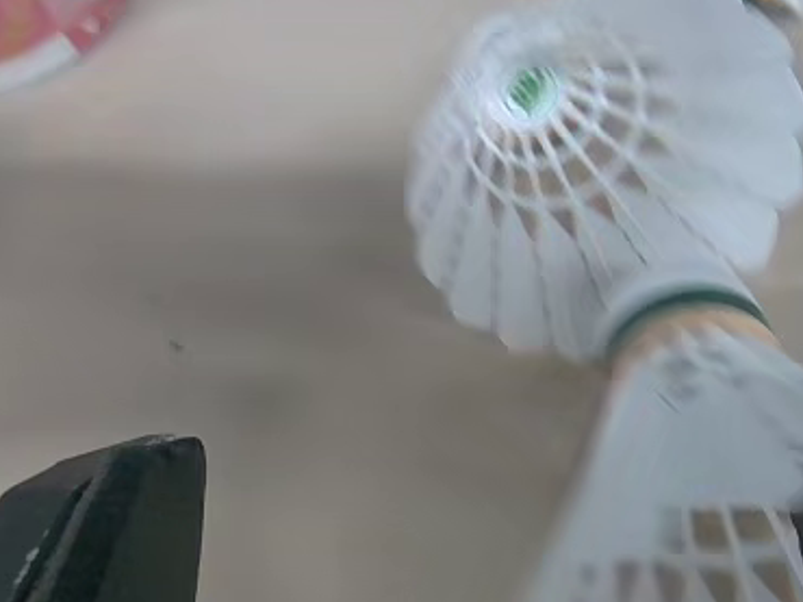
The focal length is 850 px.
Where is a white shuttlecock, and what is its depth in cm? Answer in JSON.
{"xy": [617, 124], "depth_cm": 15.2}
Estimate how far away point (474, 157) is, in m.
0.161
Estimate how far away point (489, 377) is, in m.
0.151
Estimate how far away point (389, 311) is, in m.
0.167
